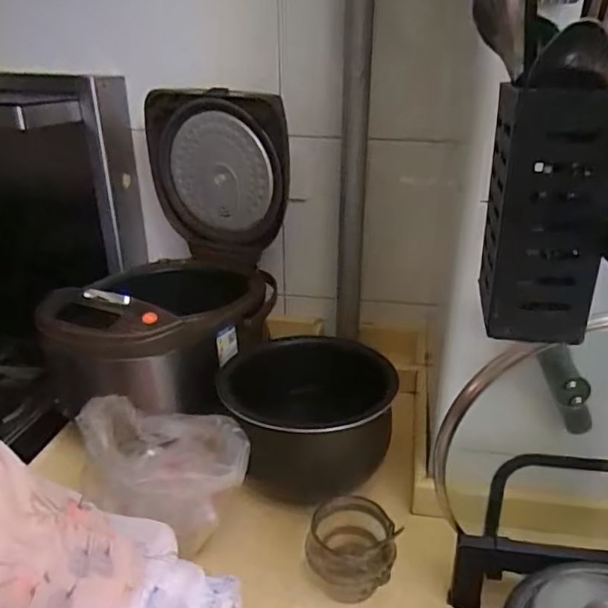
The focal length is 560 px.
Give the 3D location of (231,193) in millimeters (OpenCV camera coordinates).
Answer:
(-123, -187, 975)

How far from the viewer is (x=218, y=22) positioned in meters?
1.307

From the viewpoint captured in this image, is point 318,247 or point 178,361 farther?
point 318,247

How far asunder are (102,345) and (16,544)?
1.543 ft

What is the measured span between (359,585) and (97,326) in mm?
449

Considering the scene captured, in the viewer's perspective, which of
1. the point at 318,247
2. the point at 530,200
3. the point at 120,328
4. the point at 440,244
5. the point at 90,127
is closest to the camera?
the point at 530,200

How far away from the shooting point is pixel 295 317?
1.138 metres

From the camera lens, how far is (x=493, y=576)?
1.848ft

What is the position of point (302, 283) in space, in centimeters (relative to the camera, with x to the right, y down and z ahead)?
(-0.2, -3.9, 110.8)

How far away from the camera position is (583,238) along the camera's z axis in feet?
0.882

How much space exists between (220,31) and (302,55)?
0.202 metres

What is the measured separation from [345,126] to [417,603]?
0.680 m

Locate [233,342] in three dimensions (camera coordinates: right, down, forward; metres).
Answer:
(-0.102, 0.058, 0.820)

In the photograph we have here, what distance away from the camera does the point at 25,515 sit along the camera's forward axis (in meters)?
0.265

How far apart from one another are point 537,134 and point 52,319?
647 mm

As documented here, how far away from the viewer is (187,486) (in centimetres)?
58.2

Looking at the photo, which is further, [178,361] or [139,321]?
[178,361]

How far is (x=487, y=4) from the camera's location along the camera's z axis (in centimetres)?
31.0

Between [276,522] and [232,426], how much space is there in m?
0.140

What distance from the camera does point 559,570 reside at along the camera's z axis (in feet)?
1.665

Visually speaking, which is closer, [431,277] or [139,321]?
[139,321]

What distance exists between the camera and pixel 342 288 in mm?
1390

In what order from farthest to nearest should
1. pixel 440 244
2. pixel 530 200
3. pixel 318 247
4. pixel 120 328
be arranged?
pixel 440 244 > pixel 318 247 > pixel 120 328 > pixel 530 200
